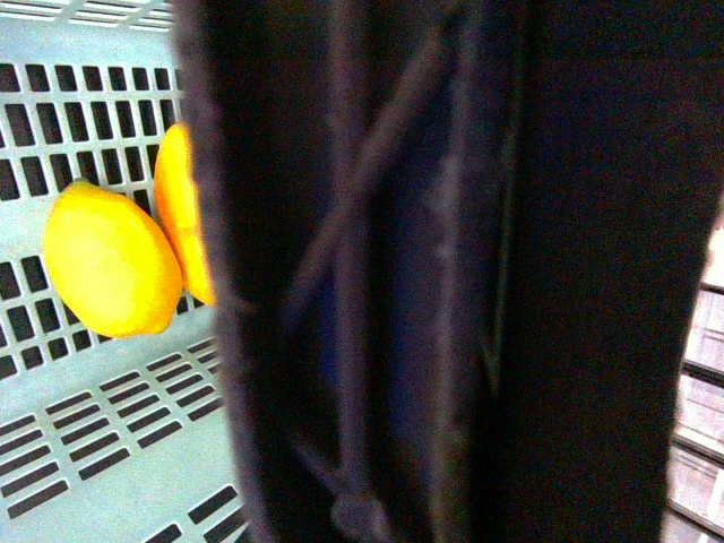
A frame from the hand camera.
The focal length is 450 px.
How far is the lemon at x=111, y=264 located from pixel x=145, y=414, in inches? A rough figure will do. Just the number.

4

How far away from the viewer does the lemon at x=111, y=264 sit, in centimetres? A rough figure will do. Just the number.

24

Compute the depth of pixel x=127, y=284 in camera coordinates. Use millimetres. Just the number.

243

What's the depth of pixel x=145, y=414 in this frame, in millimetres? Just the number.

261

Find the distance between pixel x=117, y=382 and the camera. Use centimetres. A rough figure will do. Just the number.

28

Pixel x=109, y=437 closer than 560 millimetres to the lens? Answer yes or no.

yes

